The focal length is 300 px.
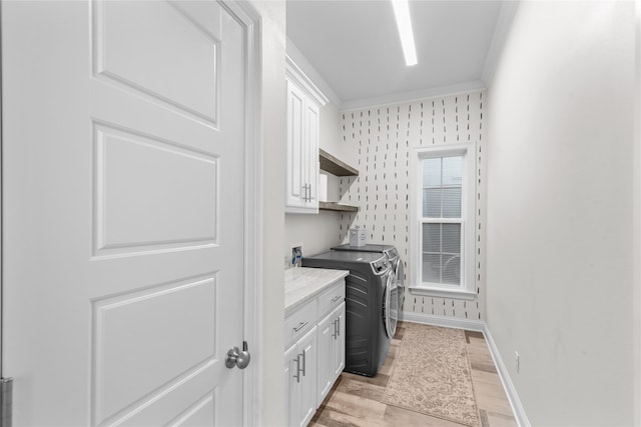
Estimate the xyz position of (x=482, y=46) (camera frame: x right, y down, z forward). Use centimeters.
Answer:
(145, -150, 270)

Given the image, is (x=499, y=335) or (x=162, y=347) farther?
(x=499, y=335)

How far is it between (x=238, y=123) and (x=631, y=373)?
1.40m

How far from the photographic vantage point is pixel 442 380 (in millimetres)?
2396

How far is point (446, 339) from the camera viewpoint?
318 cm

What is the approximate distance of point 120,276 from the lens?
70 cm

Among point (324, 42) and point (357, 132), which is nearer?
point (324, 42)

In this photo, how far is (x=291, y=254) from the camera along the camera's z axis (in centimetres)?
268

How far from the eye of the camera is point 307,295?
172 centimetres

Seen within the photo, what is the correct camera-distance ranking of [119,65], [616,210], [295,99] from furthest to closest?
[295,99] → [616,210] → [119,65]

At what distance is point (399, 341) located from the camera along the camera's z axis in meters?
3.12

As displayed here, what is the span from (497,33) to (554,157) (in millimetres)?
1699

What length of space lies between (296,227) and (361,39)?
1.75m

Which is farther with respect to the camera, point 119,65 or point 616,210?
point 616,210

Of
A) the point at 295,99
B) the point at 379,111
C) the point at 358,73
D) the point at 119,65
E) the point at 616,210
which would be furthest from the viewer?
the point at 379,111

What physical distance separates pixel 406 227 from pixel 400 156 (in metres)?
0.89

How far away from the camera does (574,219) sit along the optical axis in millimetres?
1181

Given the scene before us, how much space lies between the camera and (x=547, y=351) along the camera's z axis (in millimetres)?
1450

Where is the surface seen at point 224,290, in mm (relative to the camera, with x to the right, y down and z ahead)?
(-328, 264, 1030)

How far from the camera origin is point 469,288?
11.3 ft

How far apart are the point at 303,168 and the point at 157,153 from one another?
1.52 meters

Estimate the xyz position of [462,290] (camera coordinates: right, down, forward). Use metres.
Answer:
(1.65, 0.90, 3.50)

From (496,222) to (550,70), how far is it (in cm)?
157
